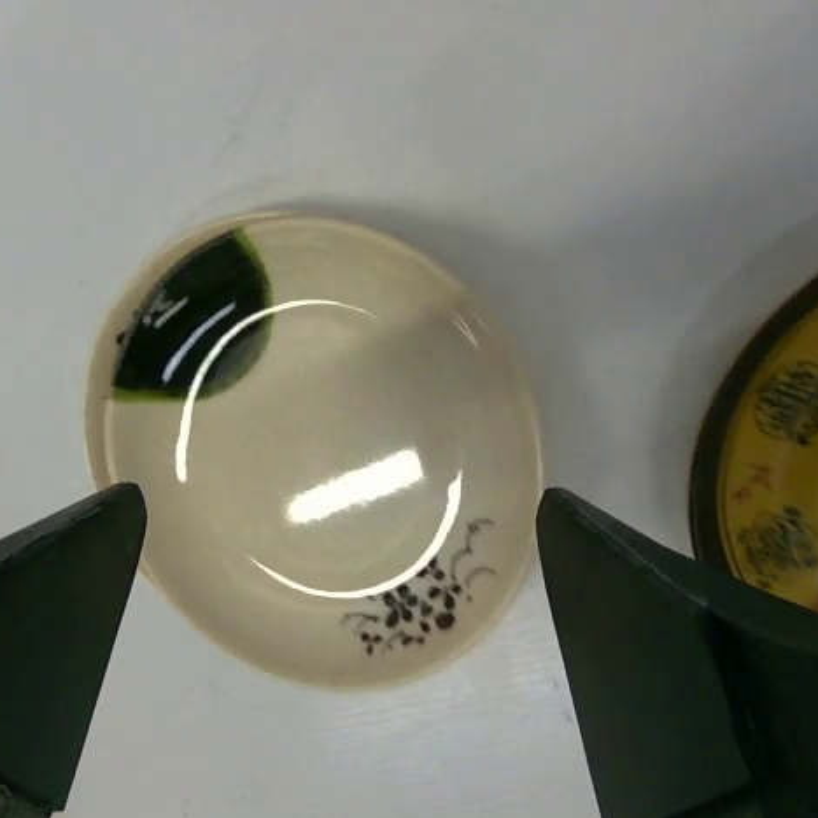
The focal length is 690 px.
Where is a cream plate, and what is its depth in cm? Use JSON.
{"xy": [314, 447], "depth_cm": 23.4}
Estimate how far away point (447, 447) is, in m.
0.221
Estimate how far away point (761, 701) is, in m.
0.064
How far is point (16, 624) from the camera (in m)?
0.097
